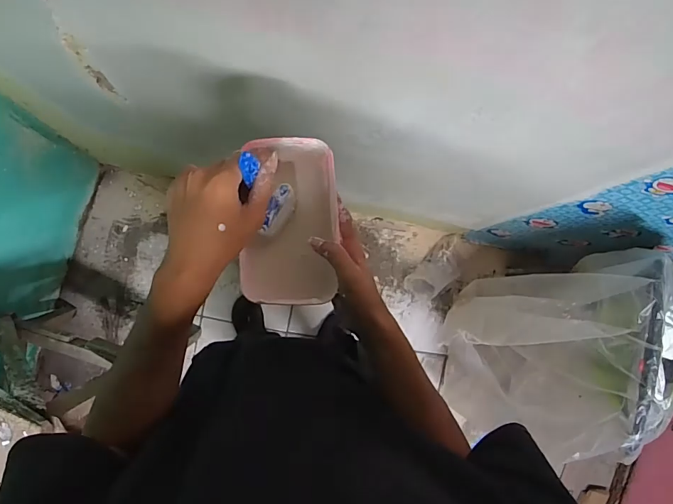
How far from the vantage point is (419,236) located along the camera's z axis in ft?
5.257

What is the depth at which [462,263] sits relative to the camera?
1.585 meters

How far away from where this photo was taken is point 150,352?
14.21 inches

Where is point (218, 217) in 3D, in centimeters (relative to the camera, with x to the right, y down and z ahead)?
(-9.9, -2.9, 35.6)

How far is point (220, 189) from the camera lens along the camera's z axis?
35.4 centimetres

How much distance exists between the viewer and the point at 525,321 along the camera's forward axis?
3.301ft

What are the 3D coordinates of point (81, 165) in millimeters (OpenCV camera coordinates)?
(-845, -293, 1267)

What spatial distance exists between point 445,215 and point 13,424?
1.165 meters

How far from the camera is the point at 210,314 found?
148.0 cm

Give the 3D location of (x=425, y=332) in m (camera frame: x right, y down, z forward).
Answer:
(0.334, 0.289, 1.568)

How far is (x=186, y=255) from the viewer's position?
361mm

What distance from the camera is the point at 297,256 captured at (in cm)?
51.8

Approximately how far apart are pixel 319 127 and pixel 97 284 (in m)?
1.143

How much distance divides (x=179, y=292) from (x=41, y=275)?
116.6 cm

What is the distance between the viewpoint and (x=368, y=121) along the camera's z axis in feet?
2.447
